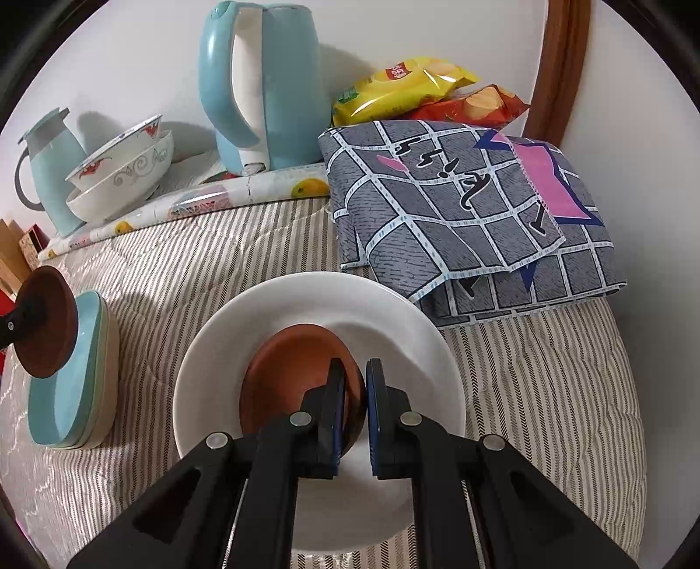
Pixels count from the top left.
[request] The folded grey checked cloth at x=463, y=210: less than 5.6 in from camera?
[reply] No
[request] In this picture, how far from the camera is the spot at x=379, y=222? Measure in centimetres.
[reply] Approximately 15.0 cm.
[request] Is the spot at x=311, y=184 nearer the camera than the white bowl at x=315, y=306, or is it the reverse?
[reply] Going with the white bowl at x=315, y=306.
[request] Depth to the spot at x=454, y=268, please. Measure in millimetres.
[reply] Maybe 134 mm.
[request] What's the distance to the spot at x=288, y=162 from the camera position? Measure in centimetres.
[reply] About 25.6 cm.
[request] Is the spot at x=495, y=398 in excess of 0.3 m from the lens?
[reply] No
